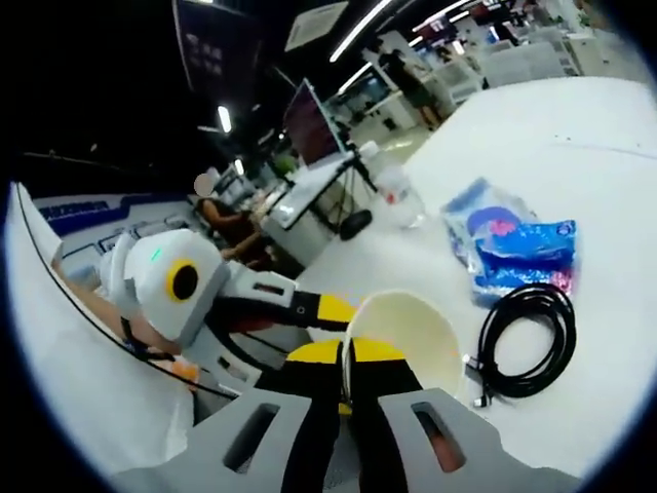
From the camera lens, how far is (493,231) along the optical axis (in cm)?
22.0

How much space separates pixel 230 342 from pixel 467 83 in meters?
2.94

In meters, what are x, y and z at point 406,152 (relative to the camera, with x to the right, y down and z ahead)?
(1.008, -1.324, 2.964)

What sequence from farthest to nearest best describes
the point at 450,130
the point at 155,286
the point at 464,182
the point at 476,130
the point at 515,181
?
the point at 450,130
the point at 476,130
the point at 464,182
the point at 515,181
the point at 155,286

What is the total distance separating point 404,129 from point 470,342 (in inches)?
177.35

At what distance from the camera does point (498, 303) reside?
0.17 meters

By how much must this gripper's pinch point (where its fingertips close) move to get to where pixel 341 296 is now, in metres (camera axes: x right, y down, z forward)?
(-0.006, 0.049, 0.274)

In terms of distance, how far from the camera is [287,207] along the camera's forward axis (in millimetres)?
623

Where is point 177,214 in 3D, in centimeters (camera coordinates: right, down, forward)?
(-286.5, -47.6, 307.0)

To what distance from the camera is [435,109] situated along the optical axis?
2558 millimetres

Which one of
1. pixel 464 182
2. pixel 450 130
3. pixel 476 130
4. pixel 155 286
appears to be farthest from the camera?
pixel 450 130

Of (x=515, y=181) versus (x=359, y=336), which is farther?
(x=515, y=181)

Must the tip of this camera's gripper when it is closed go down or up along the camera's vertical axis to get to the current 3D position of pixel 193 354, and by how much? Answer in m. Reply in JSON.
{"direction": "down", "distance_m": 0.026}

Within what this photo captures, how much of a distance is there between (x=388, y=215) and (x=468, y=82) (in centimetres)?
256.5

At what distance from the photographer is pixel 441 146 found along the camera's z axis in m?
0.56

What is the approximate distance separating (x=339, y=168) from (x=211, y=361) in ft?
1.62

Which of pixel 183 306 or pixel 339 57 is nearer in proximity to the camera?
pixel 183 306

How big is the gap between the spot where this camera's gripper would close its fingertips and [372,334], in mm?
20

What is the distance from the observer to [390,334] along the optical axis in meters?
0.11

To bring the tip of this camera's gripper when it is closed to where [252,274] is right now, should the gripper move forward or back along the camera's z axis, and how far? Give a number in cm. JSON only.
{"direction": "forward", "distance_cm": 3.7}

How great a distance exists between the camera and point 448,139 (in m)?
0.58

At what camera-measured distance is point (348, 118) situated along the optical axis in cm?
437.0

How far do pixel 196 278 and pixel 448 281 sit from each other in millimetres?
280

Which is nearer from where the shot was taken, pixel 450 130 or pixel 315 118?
pixel 315 118

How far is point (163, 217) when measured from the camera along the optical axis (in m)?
2.63

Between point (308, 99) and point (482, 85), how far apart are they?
2.51 meters

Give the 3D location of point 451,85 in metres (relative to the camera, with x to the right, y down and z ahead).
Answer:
(1.369, -1.889, 1.883)
